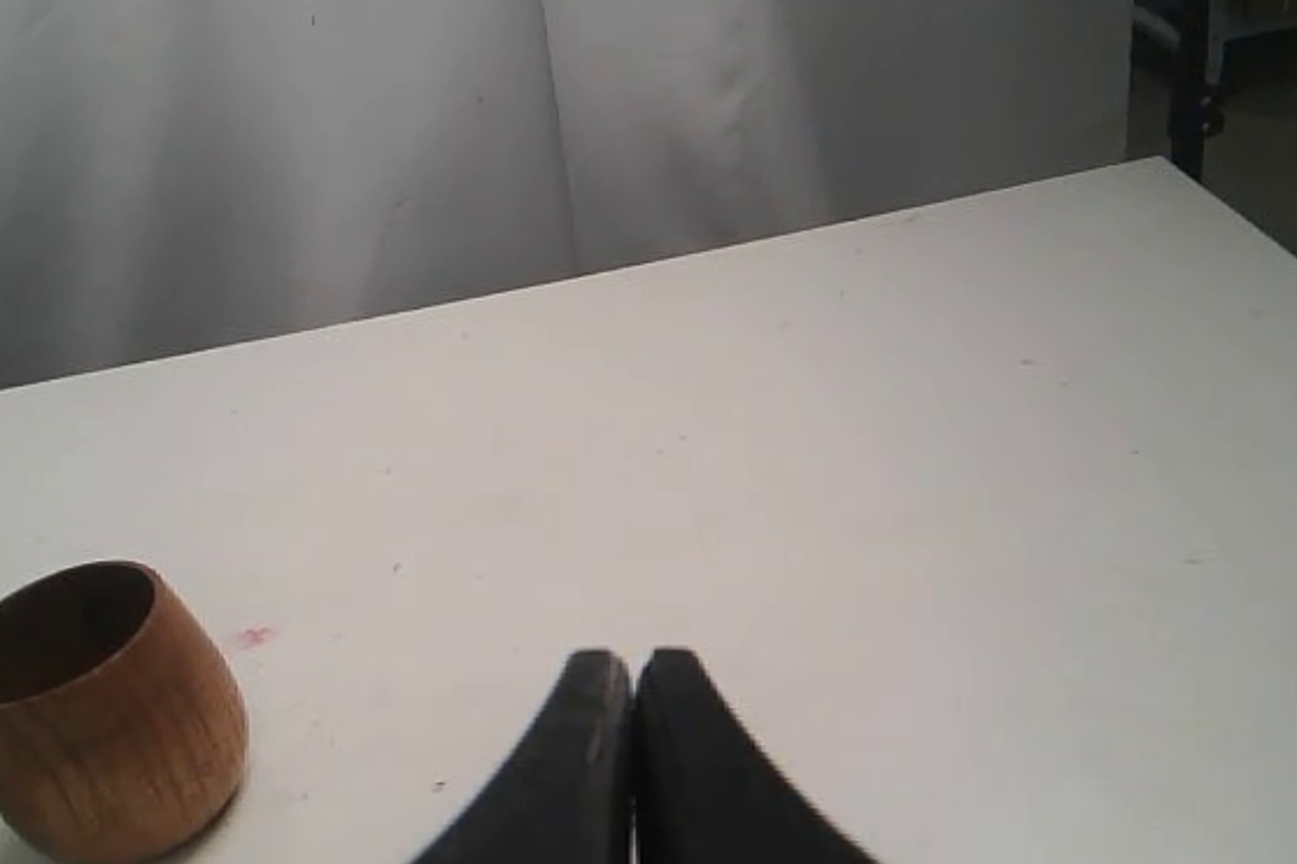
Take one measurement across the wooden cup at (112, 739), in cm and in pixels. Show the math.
Physical size ≈ 9.4 cm
Edge pixels: (28, 587), (174, 850)
Size in the image = sqrt((174 - 28)^2 + (850 - 587)^2) = 301 px
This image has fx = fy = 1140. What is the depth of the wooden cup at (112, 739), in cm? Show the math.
Distance from the camera = focal length * physical size / size in the image = 1140 * 9.4 / 301 = 35.6 cm
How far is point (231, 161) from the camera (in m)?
0.87
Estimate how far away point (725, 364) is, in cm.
56.9
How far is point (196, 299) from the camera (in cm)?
92.6
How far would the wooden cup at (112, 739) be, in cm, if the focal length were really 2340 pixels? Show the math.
Distance from the camera = focal length * physical size / size in the image = 2340 * 9.4 / 301 = 73.1 cm
